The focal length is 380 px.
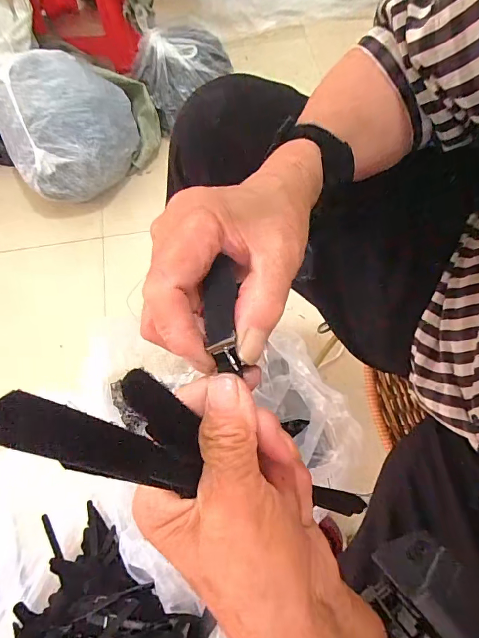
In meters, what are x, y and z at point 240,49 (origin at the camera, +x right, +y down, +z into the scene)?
(-0.004, -0.781, 1.163)

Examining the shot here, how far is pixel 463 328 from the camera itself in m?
0.31

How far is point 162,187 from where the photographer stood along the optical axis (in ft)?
3.12

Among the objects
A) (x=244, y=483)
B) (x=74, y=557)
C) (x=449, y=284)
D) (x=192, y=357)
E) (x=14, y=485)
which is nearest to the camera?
(x=244, y=483)

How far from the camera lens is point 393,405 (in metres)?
0.43

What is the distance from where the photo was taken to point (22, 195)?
2.990 ft

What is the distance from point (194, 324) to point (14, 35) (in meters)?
1.08

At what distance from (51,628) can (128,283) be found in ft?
2.01

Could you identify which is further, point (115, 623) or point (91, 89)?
point (91, 89)

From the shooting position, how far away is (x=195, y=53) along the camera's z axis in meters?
0.94

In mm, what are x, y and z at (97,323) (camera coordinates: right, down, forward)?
(-294, 11, 765)

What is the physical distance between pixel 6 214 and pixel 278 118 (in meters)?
0.78

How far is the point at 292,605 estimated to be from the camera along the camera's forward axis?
0.408 feet

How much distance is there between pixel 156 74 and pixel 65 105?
0.25m

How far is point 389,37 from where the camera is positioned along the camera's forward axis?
0.953ft

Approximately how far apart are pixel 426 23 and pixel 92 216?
0.78m

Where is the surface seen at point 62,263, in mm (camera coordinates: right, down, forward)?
(-394, -120, 825)

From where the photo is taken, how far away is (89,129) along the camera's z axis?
0.80 m

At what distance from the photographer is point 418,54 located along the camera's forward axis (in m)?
0.26

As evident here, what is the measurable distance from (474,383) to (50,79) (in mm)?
921

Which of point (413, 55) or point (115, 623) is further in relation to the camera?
point (115, 623)

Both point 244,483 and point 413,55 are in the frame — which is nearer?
point 244,483

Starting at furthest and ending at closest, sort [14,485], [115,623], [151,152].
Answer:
1. [151,152]
2. [14,485]
3. [115,623]
